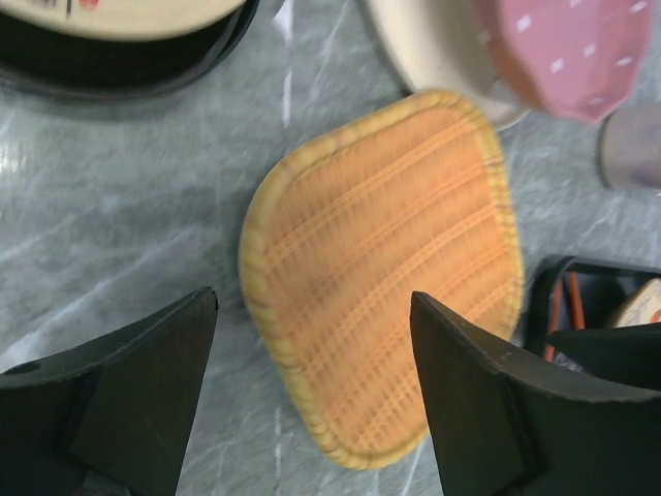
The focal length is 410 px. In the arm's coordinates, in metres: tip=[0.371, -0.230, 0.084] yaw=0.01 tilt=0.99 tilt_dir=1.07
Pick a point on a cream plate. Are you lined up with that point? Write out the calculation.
Cream plate: at (434, 53)
Where the gripper would land if lowered straight down: (262, 285)
Offset right in the picture ≈ 0.122 m
Offset up in the picture ≈ 0.135 m
Picture right, in the arm's axes = (cos(yaw), sin(yaw)) = (cos(0.01), sin(0.01)) = (1.000, 0.010)
Picture up, in the arm's axes = (-sin(yaw), cos(yaw)) = (-0.010, 1.000)
Move = offset right × picture right + offset up × picture up = 0.122 × (1.000, 0.010) + 0.135 × (-0.010, 1.000) = (0.121, 0.136) m
Target = tip + move = (0.371, -0.230) + (0.121, 0.136) = (0.492, -0.094) m
Length of the move = √(0.121² + 0.136²) = 0.182 m
Lined up (within 0.02 m)? 0.182 ≥ 0.02, so no
